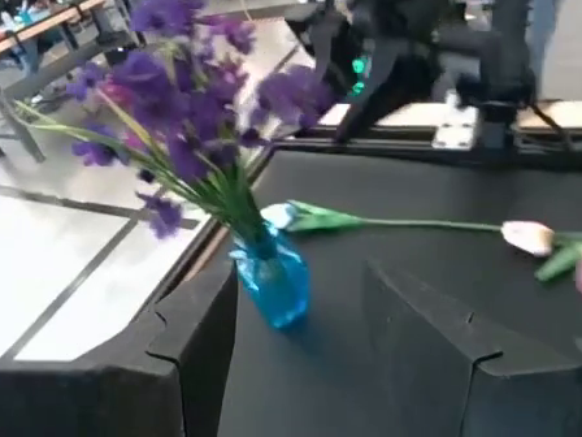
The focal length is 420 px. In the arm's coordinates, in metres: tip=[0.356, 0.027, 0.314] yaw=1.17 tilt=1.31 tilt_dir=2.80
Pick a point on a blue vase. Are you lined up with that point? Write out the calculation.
Blue vase: pixel (273, 273)
Spot straight below the gripper: below the picture
Error right in the picture ~ -0.061 m
Error up in the picture ~ 0.236 m
Picture right, in the arm's axes = (cos(yaw), sin(yaw)) = (cos(1.17), sin(1.17)) = (0.390, 0.921)
Picture up, in the arm's axes = (-sin(yaw), cos(yaw)) = (-0.921, 0.390)
Move = error right * picture right + error up * picture up = -0.061 * (0.390, 0.921) + 0.236 * (-0.921, 0.390) = (-0.241, 0.036) m
Target = tip + move = (0.356, 0.027) + (-0.241, 0.036) = (0.115, 0.063) m
Distance to move = sqrt((-0.241)**2 + 0.036**2) = 0.244 m
Lined up (within 0.02 m)? 0.244 >= 0.02, so no
